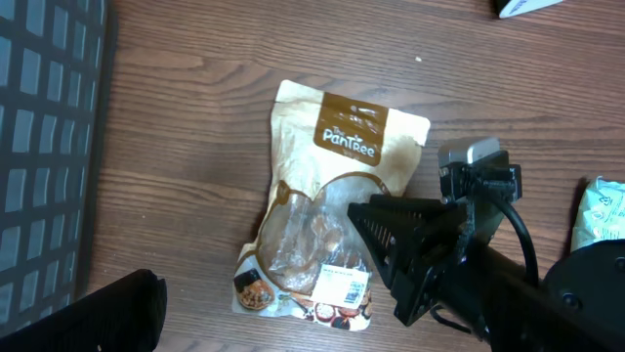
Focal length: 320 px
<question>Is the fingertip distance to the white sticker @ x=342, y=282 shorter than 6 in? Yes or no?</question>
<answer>no</answer>
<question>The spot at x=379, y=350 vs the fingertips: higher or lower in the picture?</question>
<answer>lower</answer>
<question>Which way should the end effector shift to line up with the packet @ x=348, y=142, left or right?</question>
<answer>right</answer>
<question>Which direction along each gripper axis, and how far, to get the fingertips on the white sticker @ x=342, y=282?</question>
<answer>1.0 in to the right, then 5.8 in down, then 6.1 in forward</answer>
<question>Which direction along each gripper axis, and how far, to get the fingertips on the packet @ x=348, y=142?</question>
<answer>1.3 in to the right, then 1.4 in down, then 9.0 in forward</answer>
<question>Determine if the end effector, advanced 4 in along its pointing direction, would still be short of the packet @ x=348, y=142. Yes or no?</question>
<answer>yes</answer>
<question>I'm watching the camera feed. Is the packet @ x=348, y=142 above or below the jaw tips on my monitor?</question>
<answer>above</answer>
